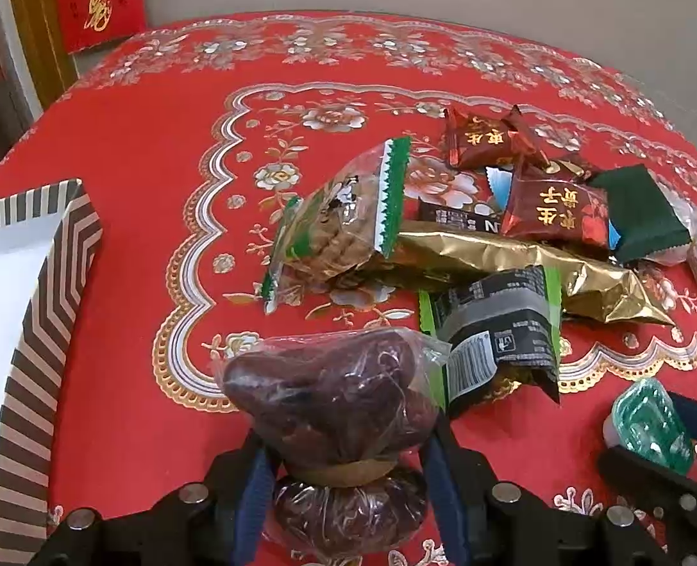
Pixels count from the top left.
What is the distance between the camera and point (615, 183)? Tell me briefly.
In this image, the depth of point (615, 183) is roughly 23.5 centimetres.
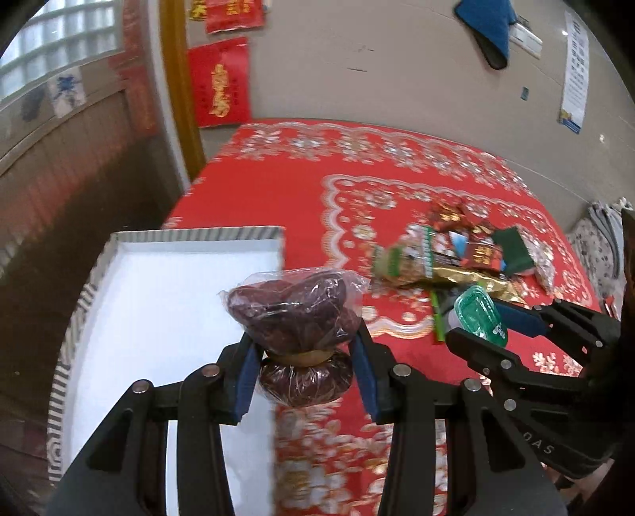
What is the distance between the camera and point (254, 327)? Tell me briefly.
In this image, the depth of point (254, 327) is roughly 9.2 centimetres.
